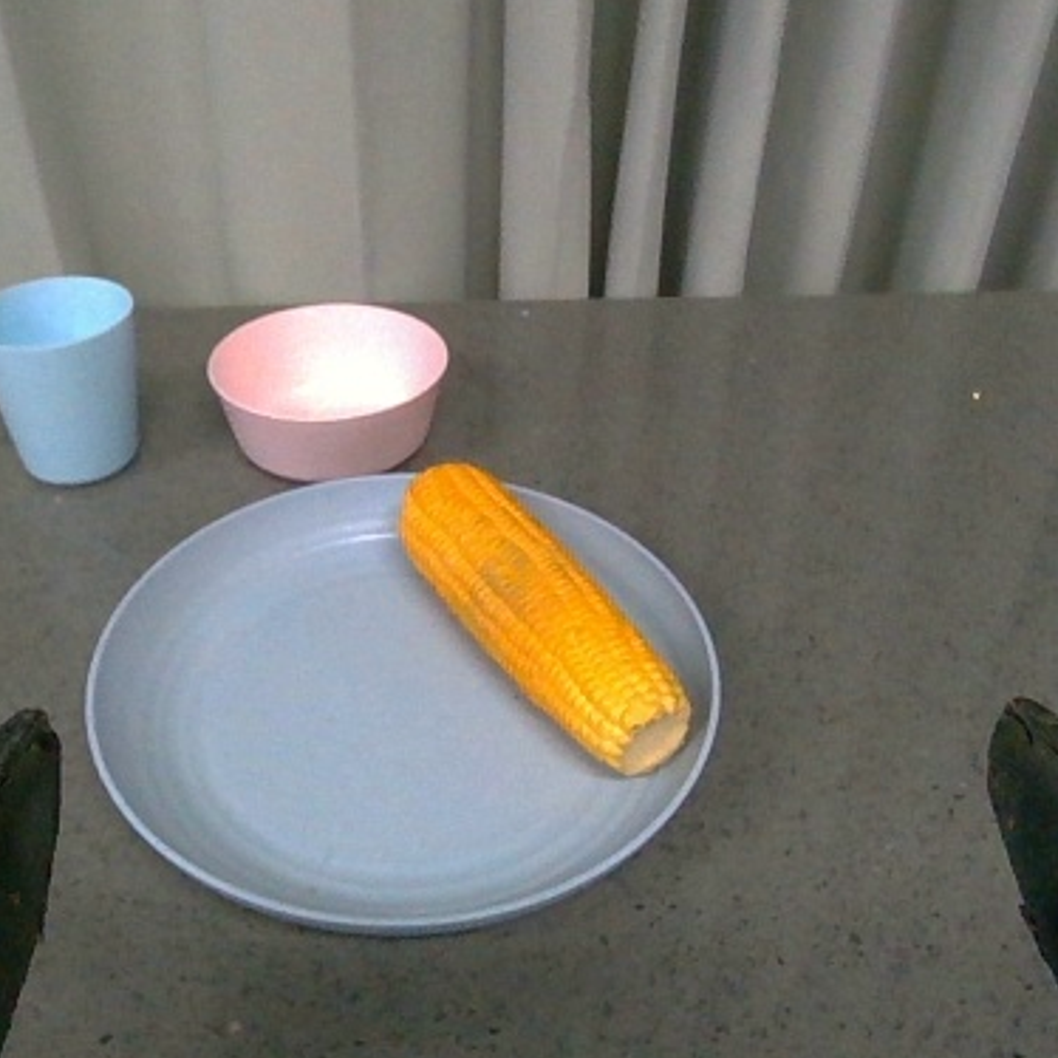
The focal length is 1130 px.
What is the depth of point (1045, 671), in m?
0.446
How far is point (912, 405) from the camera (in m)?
0.629
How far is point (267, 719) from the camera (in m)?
0.420
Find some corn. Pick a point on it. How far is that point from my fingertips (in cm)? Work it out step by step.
Where the fingertips would meet: at (516, 735), depth ≈ 10.0 cm
Corn: at (519, 589), depth ≈ 41.6 cm
Forward = object depth − fingertip depth = 41.6 − 10.0 = 31.6 cm
Right of the fingertips ≈ 2.6 cm
Down from the fingertips ≈ 1.7 cm
Total distance = √(forward² + right² + down²) = √(31.6² + 2.6² + 1.7²) = 31.8 cm
